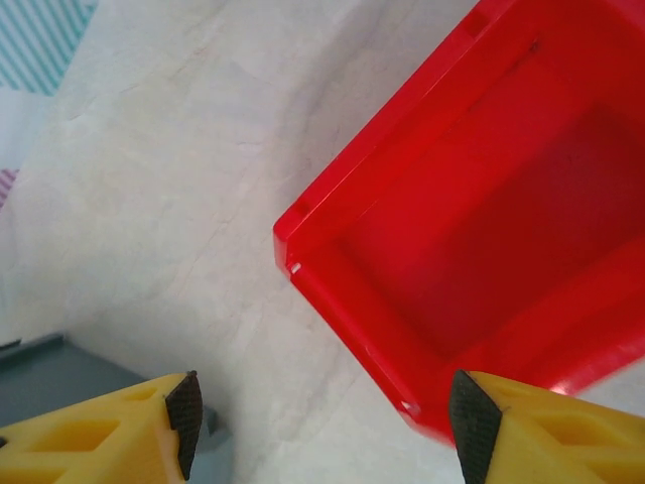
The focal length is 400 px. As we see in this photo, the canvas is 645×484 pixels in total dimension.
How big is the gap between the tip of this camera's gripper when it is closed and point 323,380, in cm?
18.1

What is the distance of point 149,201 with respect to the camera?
0.994 ft

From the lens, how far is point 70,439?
0.225ft

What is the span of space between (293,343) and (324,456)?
0.083 metres

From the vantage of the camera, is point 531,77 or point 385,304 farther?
point 385,304

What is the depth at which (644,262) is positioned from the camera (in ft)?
0.571

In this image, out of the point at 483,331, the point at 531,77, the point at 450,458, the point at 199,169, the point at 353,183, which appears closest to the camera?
the point at 353,183

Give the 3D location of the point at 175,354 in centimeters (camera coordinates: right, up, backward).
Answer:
(-11.4, -8.9, -31.8)

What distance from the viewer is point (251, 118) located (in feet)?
0.837

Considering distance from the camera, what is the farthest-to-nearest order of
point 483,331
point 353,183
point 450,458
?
1. point 450,458
2. point 483,331
3. point 353,183

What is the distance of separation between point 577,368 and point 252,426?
235 millimetres

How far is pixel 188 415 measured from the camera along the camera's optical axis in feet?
0.283

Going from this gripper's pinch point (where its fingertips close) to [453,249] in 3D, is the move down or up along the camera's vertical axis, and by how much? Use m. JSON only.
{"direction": "up", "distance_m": 0.032}

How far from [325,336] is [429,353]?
6.7 centimetres

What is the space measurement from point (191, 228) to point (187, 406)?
0.219 m

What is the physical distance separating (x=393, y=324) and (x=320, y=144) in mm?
114

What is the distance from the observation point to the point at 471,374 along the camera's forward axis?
0.085m

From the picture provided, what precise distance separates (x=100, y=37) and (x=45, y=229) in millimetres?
178

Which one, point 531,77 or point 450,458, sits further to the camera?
point 450,458

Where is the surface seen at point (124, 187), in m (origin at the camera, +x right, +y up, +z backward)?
(-0.153, 0.045, -0.311)

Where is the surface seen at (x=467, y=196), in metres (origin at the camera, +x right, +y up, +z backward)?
(0.079, 0.025, -0.209)

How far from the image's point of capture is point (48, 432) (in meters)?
0.065

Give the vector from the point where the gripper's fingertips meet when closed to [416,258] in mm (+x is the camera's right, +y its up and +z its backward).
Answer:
(55, 26, -132)

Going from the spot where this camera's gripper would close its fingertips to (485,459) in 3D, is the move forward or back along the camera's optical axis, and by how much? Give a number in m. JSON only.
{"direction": "back", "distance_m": 0.018}

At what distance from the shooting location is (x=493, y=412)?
0.071m

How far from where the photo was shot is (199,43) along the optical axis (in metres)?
0.262

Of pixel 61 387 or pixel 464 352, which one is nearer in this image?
pixel 464 352
